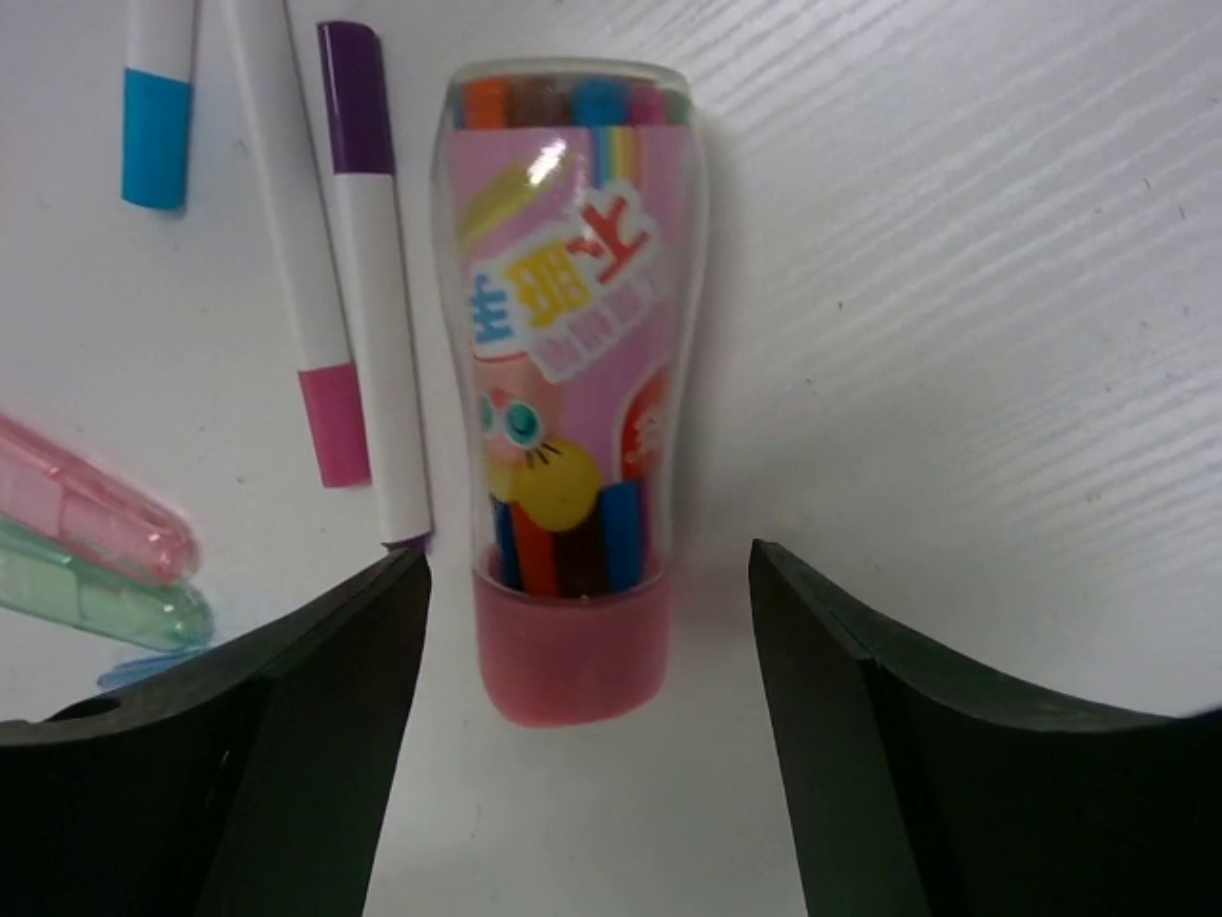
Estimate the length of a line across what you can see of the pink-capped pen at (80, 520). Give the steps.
Actual size ≈ 2.5 cm
Endpoints: (66, 547), (107, 475)
Apparent size = √((107 − 66)² + (547 − 475)²) = 83 px
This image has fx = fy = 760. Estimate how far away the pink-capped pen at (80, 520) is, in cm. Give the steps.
Depth = focal length × actual size / apparent size = 760 × 2.5 / 83 = 22.9 cm
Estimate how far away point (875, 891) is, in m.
0.080
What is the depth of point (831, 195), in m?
0.148
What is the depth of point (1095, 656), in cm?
16.0
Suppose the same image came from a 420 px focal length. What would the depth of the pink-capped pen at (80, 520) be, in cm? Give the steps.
Depth = focal length × actual size / apparent size = 420 × 2.5 / 83 = 12.7 cm
